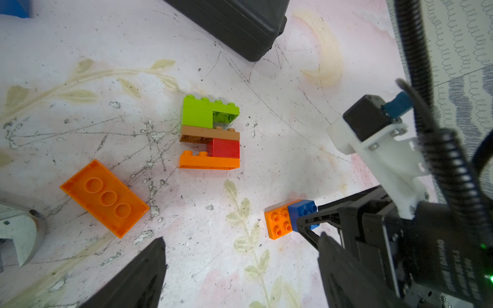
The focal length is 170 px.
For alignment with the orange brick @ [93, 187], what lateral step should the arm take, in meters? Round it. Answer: Something like 0.13 meters left.
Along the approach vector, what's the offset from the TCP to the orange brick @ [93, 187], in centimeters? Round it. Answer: 6 centimeters forward.
